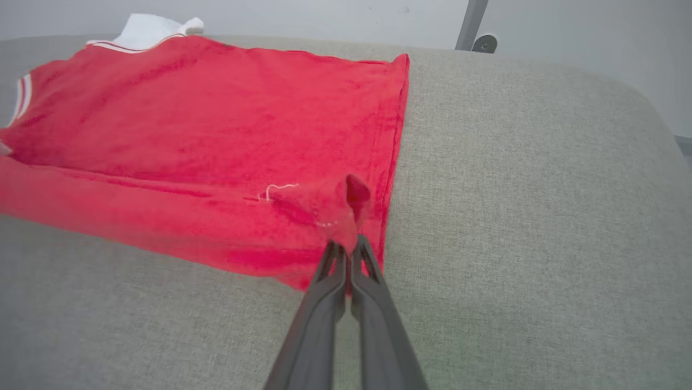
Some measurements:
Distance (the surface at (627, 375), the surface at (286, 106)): 33.0 centimeters
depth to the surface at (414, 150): 23.8 centimeters
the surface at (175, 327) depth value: 17.7 centimeters
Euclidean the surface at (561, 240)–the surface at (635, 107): 22.8 centimeters
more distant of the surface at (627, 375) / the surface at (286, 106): the surface at (286, 106)
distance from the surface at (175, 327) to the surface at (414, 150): 22.8 centimeters
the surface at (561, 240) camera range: 19.5 centimeters
